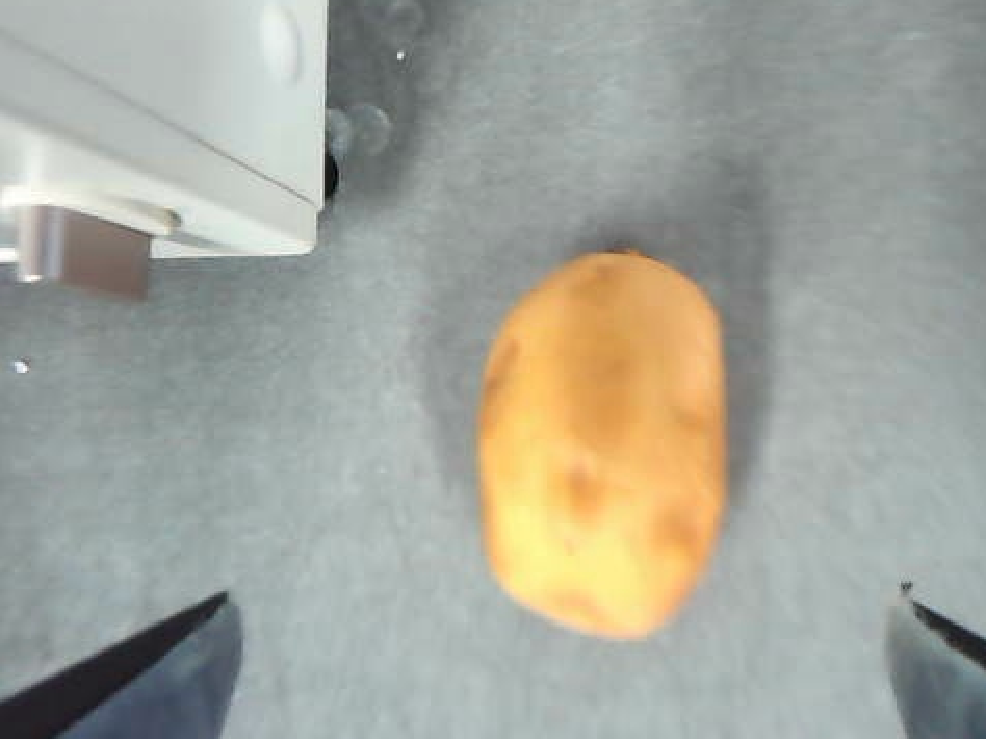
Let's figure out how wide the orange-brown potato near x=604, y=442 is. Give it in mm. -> 62
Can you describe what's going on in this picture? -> An oblong, orange-brown item that looks like a potato rests on a plain grey surface. Part of a white, boxy object with a brownish-grey piece sticking out of its front is at the upper left. Two dark gripper tips show at the lower corners.
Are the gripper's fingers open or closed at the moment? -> Open, with the fingers wide apart.
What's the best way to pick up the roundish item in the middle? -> Grip it gently across its narrower sides.
